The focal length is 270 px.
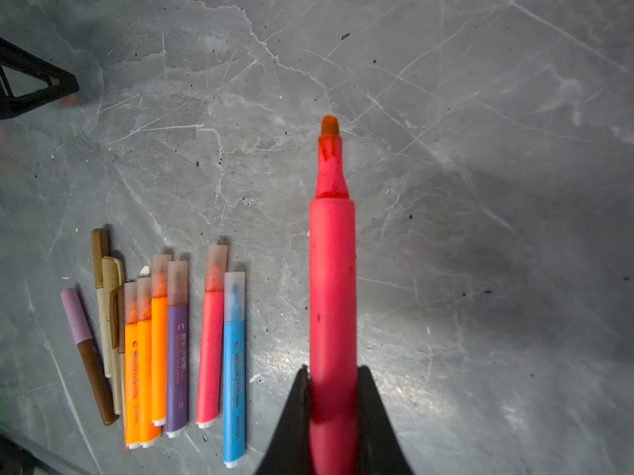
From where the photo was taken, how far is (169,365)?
9.14 inches

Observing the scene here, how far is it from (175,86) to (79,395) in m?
0.31

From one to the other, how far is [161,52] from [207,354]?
0.920ft

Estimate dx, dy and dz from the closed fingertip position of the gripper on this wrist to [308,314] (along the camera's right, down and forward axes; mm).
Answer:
(-10, 5, 102)

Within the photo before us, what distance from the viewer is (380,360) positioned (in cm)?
17.5

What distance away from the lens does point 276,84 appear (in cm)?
21.8

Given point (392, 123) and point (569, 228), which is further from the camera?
point (392, 123)

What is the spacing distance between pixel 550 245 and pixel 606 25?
0.12 m

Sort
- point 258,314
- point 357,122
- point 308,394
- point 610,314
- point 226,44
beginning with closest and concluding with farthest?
1. point 308,394
2. point 610,314
3. point 357,122
4. point 258,314
5. point 226,44

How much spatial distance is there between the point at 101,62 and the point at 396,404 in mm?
438

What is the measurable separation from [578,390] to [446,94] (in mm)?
174

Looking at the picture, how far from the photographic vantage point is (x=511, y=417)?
0.477 ft

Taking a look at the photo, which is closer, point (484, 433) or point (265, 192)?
point (484, 433)

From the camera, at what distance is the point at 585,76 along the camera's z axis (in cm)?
13.8

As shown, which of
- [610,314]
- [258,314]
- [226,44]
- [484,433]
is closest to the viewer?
[610,314]

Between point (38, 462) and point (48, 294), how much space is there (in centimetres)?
16.5

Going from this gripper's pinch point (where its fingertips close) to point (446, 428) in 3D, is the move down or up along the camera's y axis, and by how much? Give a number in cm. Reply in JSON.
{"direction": "down", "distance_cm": 5.9}

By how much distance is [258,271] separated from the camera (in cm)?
21.7

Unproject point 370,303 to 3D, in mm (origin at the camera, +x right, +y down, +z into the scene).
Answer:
(37, 42, 179)

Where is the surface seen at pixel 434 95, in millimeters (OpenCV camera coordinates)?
(77, -88, 169)

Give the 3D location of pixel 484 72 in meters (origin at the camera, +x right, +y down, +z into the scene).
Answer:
(0.104, -0.096, 0.157)

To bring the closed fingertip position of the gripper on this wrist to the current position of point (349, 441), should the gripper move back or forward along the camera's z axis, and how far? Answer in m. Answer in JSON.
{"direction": "back", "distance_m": 0.031}

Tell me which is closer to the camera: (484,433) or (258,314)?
(484,433)

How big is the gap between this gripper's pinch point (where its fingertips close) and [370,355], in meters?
0.09

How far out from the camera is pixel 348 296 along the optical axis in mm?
79

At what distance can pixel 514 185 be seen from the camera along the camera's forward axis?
0.15m

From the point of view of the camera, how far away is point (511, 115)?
0.15 meters
